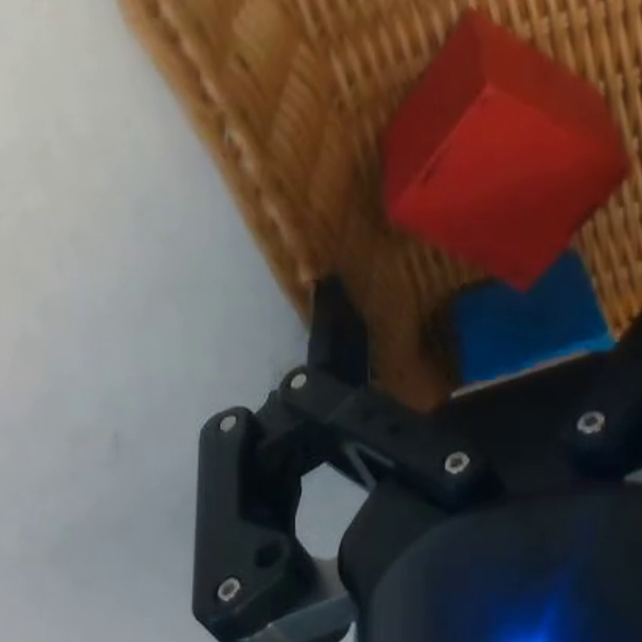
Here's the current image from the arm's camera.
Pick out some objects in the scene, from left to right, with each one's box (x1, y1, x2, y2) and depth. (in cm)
- red cube: [383, 11, 630, 289], 25.3 cm
- blue block: [453, 251, 614, 384], 32.2 cm

